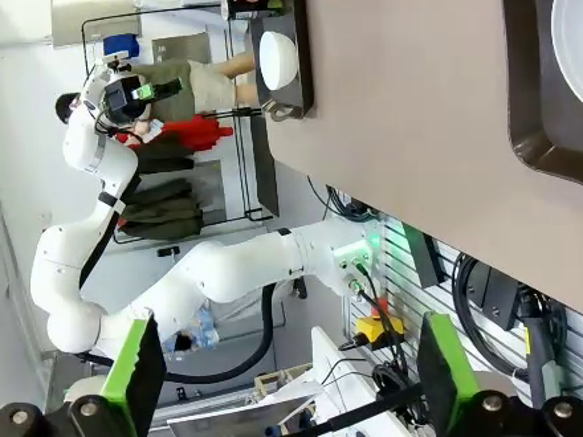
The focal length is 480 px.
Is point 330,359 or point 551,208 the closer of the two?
point 551,208

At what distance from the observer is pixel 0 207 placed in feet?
11.729

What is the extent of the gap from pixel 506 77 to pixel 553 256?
170 mm

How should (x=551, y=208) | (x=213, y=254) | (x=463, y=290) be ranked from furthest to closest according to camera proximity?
(x=213, y=254) > (x=463, y=290) > (x=551, y=208)

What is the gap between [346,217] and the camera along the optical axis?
1.069m

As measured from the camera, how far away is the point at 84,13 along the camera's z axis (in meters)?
3.413

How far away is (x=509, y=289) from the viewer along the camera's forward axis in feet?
2.104

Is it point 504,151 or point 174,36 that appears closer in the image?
point 504,151

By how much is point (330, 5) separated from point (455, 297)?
1.680 ft

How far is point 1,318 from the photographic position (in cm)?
323.1

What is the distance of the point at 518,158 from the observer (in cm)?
37.8

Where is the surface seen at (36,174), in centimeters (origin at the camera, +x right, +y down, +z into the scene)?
(-212.5, -35.0, 361.3)

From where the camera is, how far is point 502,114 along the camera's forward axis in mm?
421

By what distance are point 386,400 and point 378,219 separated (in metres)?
0.404

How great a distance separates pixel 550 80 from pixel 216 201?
4.086m

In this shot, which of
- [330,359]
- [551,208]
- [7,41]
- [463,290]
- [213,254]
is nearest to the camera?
[551,208]

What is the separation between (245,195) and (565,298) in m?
4.065

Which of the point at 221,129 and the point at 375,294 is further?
the point at 221,129

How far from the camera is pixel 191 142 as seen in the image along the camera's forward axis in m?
4.075

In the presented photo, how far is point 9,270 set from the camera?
356.9cm

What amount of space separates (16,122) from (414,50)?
383.8 centimetres

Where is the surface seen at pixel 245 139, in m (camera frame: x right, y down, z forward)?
(-0.409, -0.704, 4.252)

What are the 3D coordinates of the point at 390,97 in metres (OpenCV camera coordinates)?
(0.130, -0.158, 0.609)
